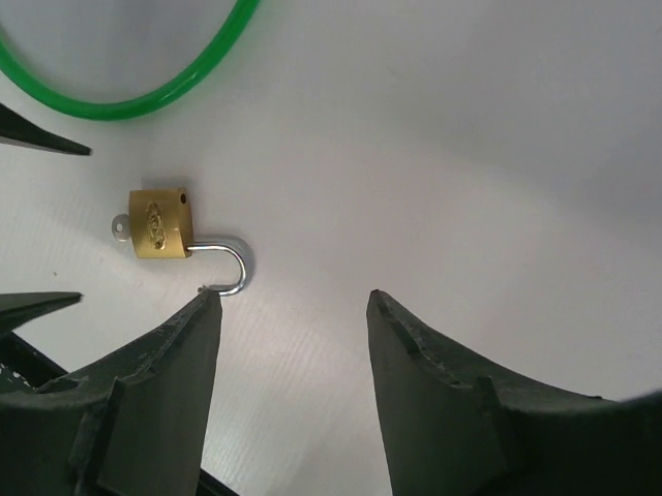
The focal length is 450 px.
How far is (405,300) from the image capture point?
0.279 meters

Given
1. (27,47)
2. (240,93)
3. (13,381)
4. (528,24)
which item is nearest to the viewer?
(528,24)

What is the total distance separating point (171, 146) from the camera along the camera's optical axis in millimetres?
299

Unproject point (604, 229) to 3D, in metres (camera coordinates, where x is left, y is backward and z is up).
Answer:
(-0.148, -0.251, 0.010)

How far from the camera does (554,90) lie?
24.7 centimetres

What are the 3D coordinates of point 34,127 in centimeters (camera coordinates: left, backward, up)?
(15.4, -22.0, 6.3)

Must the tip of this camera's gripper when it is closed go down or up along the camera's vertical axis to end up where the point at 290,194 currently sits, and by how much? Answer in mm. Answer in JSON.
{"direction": "up", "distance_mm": 51}

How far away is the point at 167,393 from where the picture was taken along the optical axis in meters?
0.084

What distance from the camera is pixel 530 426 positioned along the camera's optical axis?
5.0cm

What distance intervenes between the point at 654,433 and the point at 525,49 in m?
0.255

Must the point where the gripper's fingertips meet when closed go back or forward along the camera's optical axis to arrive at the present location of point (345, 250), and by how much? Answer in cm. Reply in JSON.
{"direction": "forward", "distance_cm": 13.3}

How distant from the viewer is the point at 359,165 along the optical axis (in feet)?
0.899

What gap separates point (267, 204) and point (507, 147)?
0.481 ft

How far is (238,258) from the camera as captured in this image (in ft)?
0.975

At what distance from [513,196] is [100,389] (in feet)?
0.791

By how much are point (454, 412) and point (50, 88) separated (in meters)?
0.361

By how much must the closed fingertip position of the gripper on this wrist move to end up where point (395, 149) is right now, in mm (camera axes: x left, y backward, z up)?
(-50, -119, 76)

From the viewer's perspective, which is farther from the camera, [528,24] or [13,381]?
[13,381]

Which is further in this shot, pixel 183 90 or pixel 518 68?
pixel 183 90

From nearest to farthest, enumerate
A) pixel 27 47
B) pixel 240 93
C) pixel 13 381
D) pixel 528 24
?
pixel 528 24 < pixel 240 93 < pixel 27 47 < pixel 13 381

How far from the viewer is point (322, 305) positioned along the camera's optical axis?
290 mm

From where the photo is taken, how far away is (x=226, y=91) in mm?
286

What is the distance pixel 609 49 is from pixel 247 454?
0.334 meters

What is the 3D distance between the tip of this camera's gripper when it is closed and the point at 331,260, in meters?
0.137

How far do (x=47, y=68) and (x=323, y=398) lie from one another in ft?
1.017

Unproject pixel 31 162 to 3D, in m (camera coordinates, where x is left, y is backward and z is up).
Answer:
(0.231, -0.325, 0.066)

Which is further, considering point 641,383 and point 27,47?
point 27,47
